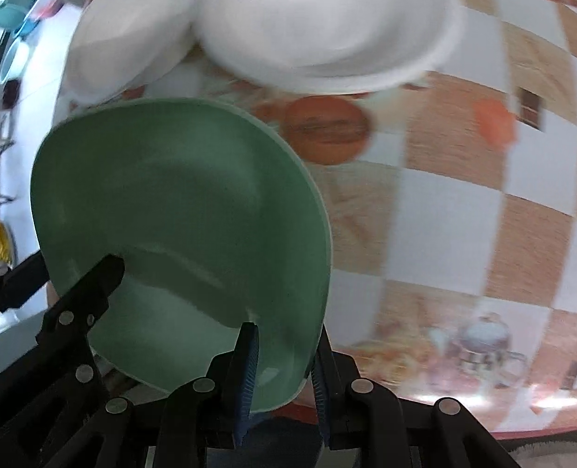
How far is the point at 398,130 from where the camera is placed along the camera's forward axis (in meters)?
0.160

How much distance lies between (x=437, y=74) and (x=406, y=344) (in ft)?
0.600

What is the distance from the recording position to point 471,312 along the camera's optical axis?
0.162m

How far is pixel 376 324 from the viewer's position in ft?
0.588

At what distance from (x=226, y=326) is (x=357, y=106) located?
0.147 meters

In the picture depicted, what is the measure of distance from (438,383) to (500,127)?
187 mm

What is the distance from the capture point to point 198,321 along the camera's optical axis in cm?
12.5

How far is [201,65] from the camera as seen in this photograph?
0.599 feet

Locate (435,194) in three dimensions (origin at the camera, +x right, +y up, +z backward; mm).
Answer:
(91, 26, -160)

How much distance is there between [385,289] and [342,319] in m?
0.035

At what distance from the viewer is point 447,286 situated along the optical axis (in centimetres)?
16.5

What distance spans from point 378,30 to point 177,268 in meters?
0.191

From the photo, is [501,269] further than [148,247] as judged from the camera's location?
Yes

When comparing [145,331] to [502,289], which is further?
[502,289]

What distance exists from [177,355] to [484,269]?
0.624 ft

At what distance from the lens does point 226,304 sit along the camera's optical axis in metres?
0.122

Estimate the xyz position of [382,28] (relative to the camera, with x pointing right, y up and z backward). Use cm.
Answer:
(6.4, 14.0, -15.0)

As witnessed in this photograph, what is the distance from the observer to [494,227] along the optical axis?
0.152 meters

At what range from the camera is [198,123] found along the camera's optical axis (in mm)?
95

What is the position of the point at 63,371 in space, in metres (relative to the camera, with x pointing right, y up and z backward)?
(-0.083, -0.049, -0.072)

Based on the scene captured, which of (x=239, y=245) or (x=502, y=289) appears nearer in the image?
(x=239, y=245)
